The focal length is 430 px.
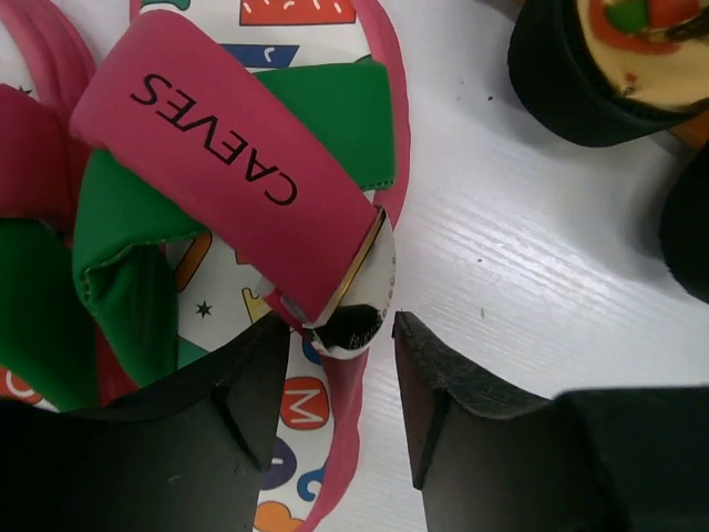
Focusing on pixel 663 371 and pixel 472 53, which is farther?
pixel 663 371

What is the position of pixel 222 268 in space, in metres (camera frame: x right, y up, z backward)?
(-0.052, 0.001, -0.167)

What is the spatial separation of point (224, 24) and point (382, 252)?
0.098 m

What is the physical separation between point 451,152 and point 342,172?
0.284ft

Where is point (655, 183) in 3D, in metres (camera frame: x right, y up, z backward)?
(0.142, 0.042, -0.205)

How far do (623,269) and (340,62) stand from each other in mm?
165

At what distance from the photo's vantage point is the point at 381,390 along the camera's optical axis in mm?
80

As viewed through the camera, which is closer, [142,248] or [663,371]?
[142,248]

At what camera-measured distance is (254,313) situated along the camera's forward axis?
0.169 meters

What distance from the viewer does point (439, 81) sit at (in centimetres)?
19.2

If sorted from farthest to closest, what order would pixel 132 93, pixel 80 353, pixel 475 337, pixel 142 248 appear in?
pixel 475 337 > pixel 80 353 > pixel 142 248 > pixel 132 93

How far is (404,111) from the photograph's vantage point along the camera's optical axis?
17.9 cm

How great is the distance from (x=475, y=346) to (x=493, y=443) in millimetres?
189

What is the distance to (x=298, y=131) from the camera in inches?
4.76

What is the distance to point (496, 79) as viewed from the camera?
0.193 m

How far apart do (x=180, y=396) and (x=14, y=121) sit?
0.117 meters

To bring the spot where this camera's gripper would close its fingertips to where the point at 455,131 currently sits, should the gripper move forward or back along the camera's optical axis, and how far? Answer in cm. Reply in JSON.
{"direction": "forward", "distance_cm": 4.7}

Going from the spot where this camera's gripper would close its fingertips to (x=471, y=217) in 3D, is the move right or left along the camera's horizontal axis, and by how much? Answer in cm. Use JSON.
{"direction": "right", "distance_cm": 5.9}

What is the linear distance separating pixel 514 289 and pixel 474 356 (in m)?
0.038

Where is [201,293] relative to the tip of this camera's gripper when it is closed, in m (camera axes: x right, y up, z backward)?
(-0.054, 0.008, -0.017)

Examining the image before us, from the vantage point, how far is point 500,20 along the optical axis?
0.189 meters

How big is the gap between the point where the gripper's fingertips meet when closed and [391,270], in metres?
0.025

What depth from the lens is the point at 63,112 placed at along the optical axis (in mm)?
155

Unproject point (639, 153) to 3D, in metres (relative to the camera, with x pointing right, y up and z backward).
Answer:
(0.133, 0.056, -0.202)

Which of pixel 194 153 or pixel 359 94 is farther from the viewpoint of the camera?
pixel 359 94

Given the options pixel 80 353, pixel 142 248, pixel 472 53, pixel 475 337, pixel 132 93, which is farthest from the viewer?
pixel 475 337

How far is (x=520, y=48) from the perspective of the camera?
15.6 centimetres
